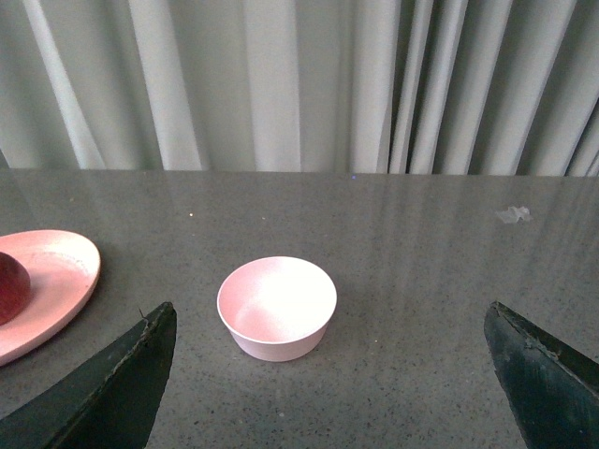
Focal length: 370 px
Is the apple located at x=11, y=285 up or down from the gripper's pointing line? Down
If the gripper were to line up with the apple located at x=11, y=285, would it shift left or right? Left
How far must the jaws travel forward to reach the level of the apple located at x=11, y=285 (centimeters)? Approx. 23.6 cm
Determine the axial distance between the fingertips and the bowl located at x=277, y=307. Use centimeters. Approx. 24.7 cm
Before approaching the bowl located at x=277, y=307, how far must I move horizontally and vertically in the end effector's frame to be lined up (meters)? Left 0.034 m, down 0.220 m
